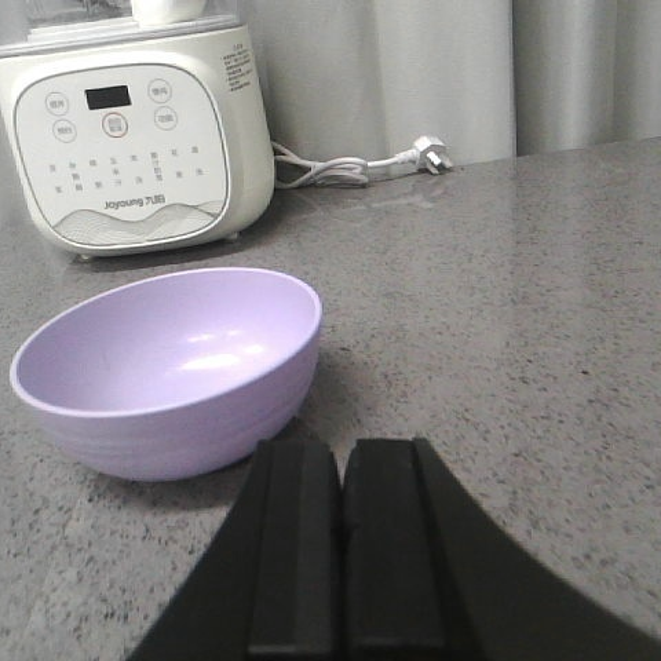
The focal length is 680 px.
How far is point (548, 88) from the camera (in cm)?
71.5
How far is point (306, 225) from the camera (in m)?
0.601
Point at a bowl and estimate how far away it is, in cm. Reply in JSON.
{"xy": [159, 379], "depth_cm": 34.5}
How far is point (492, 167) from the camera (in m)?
0.696
